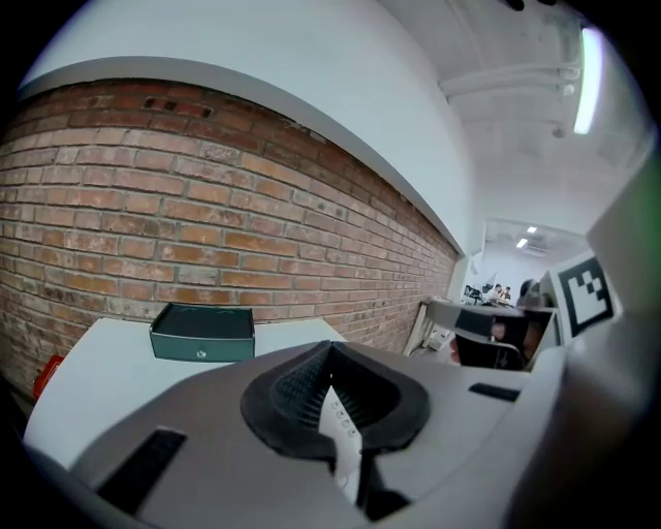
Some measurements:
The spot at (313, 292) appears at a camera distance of 24.2 inches.
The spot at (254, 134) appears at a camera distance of 14.3 inches.
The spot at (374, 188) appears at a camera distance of 27.4 inches.
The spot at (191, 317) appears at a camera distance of 12.2 inches.
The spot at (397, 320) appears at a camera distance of 45.5 inches.
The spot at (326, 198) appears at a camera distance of 22.1 inches.
